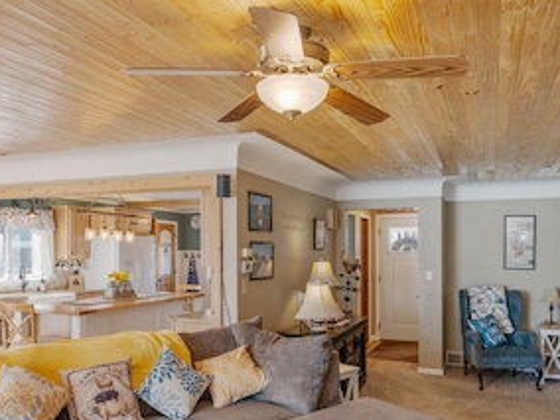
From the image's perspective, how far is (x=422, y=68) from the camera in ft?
6.84

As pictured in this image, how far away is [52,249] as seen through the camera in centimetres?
776

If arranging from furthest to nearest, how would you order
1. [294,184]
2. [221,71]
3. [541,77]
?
1. [294,184]
2. [541,77]
3. [221,71]

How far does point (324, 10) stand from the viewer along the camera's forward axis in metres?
2.23

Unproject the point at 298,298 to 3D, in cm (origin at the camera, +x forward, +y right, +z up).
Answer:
(611, 21, -103)

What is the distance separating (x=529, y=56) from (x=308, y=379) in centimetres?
212

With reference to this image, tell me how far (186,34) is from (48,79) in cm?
111

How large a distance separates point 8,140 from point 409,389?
4620 mm

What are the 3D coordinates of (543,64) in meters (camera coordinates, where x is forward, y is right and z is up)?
(2.79, 1.30, 0.71)

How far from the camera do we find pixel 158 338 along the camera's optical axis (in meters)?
3.42

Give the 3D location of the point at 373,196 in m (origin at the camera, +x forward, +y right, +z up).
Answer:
(7.06, 1.20, 0.14)

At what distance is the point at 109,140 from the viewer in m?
4.75

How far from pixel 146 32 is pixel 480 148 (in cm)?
336

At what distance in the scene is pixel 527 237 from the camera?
6.79 m

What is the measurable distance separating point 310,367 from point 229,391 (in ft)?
1.70

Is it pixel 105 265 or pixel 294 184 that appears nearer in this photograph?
pixel 294 184

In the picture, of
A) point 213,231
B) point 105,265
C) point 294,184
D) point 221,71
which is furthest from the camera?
point 105,265

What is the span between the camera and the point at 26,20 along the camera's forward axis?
2355mm

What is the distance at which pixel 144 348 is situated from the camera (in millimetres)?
3300

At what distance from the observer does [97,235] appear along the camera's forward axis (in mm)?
8061

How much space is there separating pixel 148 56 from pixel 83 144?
2.51 m

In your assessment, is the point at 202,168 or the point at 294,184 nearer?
the point at 202,168

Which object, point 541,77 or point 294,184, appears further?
point 294,184
